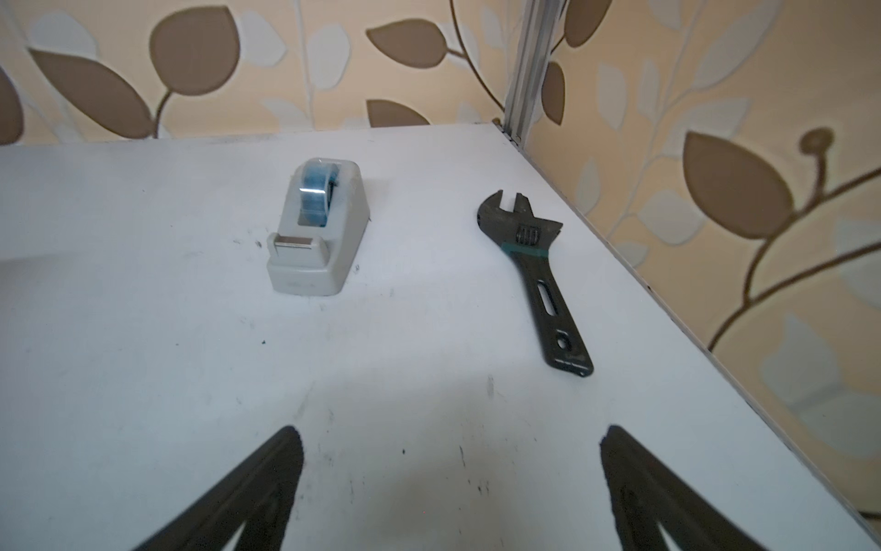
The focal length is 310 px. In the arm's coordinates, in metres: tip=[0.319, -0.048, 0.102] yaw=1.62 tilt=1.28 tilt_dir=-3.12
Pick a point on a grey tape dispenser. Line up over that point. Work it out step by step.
Grey tape dispenser: pixel (318, 228)
Going straight down, the gripper lands at: (435, 517)
Error right in the image ≈ -0.104 m
Error up in the image ≈ 0.170 m
Image right, in the arm's axes = (cos(yaw), sin(yaw)) = (cos(1.62), sin(1.62)) = (-0.049, 0.999)
Image up, in the arm's axes = (-sin(yaw), cos(yaw)) = (-0.999, -0.049)
Move = error right · image right + error up · image up = -0.104 · (-0.049, 0.999) + 0.170 · (-0.999, -0.049) = (-0.165, -0.112) m
Goal = tip + move = (0.319, -0.048) + (-0.165, -0.112) = (0.154, -0.160) m
Distance to move = √((-0.165)² + (-0.112)²) = 0.199 m
Lined up to begin with (within 0.02 m)? 0.199 ≥ 0.02, so no
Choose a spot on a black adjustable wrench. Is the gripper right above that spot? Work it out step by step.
Black adjustable wrench: pixel (539, 271)
Going straight down, the gripper lands at: (435, 517)
Error right in the image ≈ 0.090 m
Error up in the image ≈ 0.174 m
Image right, in the arm's axes = (cos(yaw), sin(yaw)) = (cos(1.62), sin(1.62)) = (-0.049, 0.999)
Image up, in the arm's axes = (-sin(yaw), cos(yaw)) = (-0.999, -0.049)
Move = error right · image right + error up · image up = 0.090 · (-0.049, 0.999) + 0.174 · (-0.999, -0.049) = (-0.178, 0.081) m
Goal = tip + move = (0.319, -0.048) + (-0.178, 0.081) = (0.141, 0.033) m
Distance to move = √((-0.178)² + 0.081²) = 0.196 m
Lined up (within 0.02 m)? 0.196 ≥ 0.02, so no
